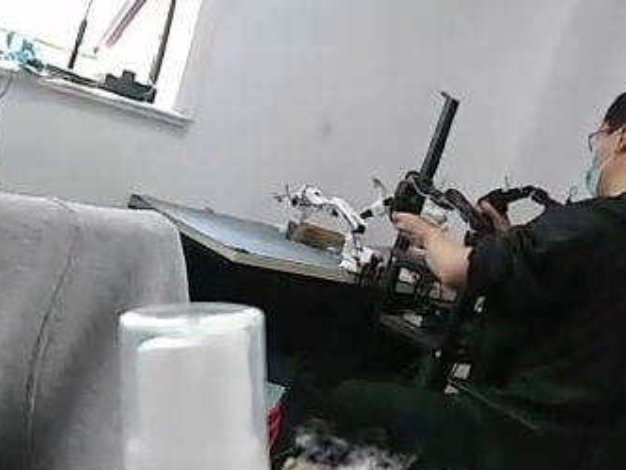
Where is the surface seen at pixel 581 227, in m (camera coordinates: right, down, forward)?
(0.568, -0.012, 1.904)

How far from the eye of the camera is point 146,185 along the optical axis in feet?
10.908

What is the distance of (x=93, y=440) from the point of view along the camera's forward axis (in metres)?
0.559

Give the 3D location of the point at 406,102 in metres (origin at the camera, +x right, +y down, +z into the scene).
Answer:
(0.400, -0.570, 3.862)

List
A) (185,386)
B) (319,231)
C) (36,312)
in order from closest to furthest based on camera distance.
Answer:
(185,386) → (36,312) → (319,231)

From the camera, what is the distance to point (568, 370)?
6.330ft

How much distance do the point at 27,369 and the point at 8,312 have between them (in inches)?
2.12

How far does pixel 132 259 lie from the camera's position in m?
0.566

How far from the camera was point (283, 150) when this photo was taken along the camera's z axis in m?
3.604

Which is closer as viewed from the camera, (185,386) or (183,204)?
(185,386)

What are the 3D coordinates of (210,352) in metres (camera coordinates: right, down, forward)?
(-0.013, 0.015, 0.107)

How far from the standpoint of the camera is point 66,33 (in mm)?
3220

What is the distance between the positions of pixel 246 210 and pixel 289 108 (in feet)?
1.491

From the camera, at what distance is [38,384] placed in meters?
0.551

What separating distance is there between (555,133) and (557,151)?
0.280 ft

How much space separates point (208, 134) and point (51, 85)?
2.116ft

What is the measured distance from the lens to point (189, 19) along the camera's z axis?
3.357 m

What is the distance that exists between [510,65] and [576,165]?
1.913ft

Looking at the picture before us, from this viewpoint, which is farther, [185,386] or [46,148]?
[46,148]

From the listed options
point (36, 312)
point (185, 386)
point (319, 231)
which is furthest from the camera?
point (319, 231)

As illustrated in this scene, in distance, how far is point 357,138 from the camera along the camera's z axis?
3768 mm

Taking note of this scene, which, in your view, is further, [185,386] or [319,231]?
[319,231]

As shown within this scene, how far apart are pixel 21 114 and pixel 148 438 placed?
3.191m
